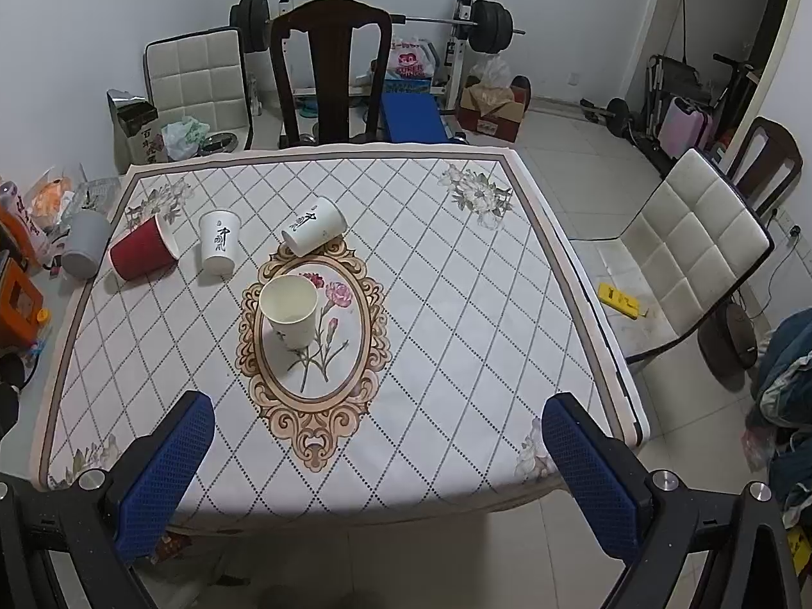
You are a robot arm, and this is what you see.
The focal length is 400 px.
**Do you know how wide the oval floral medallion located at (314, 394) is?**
My estimate is 21.3 centimetres.

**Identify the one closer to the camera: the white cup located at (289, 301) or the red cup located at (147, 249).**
That's the white cup.

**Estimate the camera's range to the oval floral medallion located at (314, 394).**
The oval floral medallion located at (314, 394) sits about 49.9 centimetres away.

